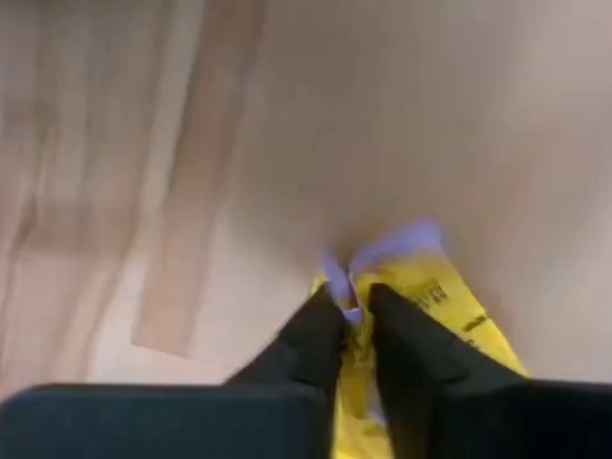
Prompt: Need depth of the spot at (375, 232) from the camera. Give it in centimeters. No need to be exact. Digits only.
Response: 11

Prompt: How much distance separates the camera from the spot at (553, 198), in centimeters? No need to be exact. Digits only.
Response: 10

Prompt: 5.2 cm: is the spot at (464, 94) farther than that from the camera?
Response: yes

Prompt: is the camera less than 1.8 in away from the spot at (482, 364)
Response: no

